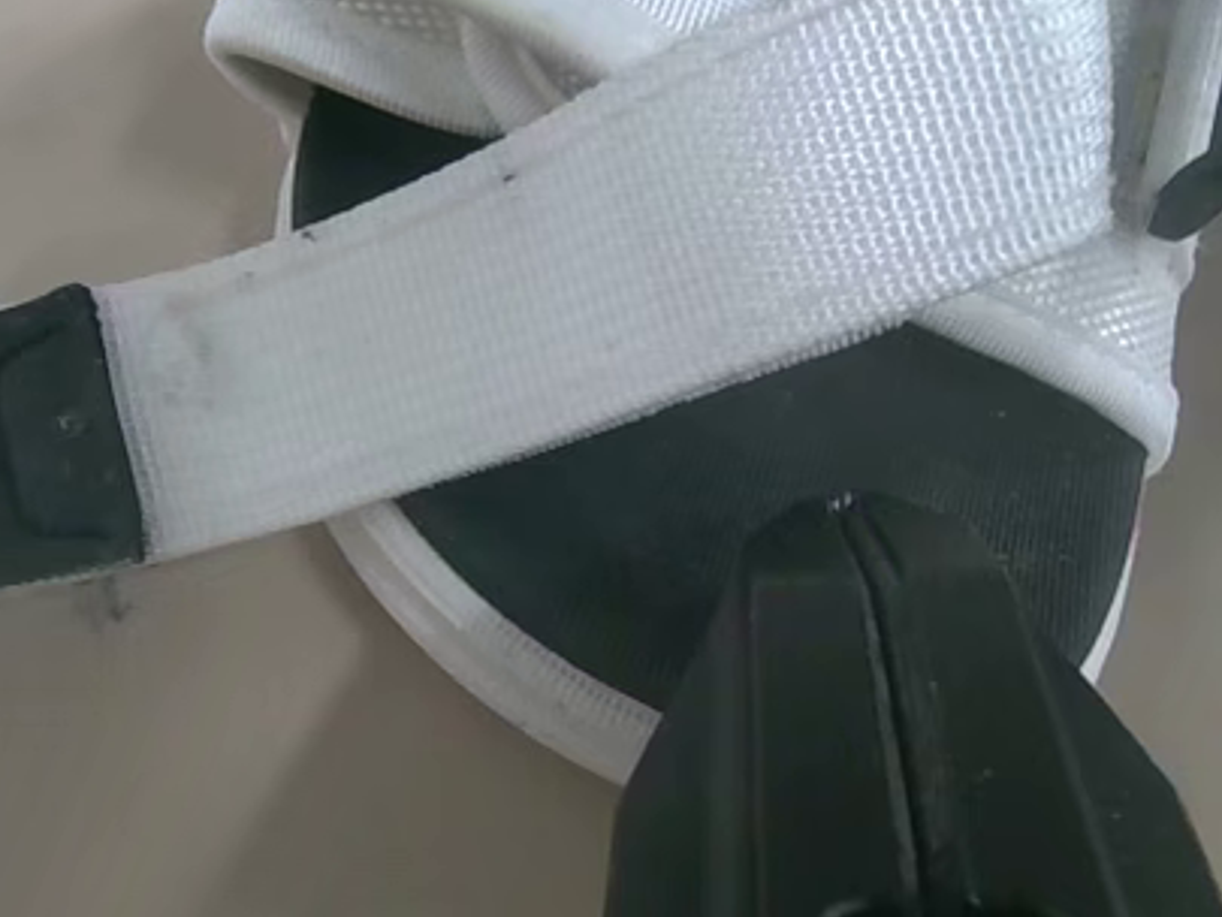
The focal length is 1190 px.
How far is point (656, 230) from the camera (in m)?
0.090
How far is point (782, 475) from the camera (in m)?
0.105
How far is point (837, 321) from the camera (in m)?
0.090
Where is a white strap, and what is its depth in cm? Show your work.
Position in the image: (885, 140)
Endpoints: (133, 456), (1104, 43)
Span in pixels = √((1104 − 133)² + (456 − 43)²) = 1055 px
Physical span ≈ 8.3 cm
Depth = focal length × physical span ÷ span in pixels = 1190 × 8.3 ÷ 1055 = 9.4 cm
